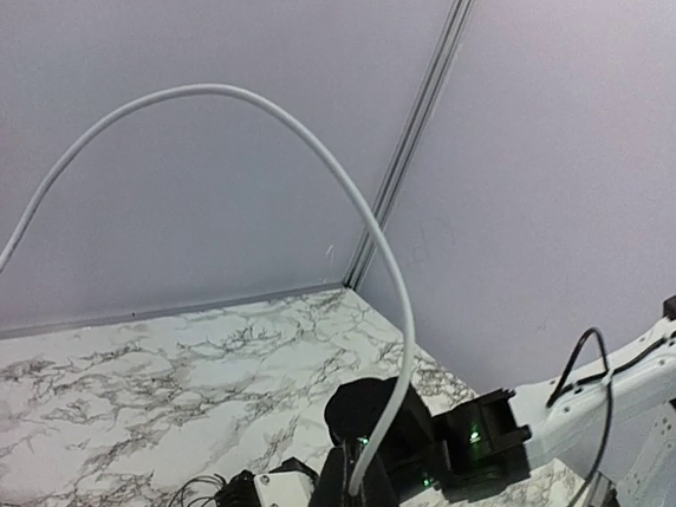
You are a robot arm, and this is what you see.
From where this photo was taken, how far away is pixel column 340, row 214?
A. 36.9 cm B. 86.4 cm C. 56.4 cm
B
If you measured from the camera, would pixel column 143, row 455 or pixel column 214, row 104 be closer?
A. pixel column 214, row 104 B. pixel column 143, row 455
B
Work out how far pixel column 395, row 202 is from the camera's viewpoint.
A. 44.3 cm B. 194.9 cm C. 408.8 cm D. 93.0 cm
D
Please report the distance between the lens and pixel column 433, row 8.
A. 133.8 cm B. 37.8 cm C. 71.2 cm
C
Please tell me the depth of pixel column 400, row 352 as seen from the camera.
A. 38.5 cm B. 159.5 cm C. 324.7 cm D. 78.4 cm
D
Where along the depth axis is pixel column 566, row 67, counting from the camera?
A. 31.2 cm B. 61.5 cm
B
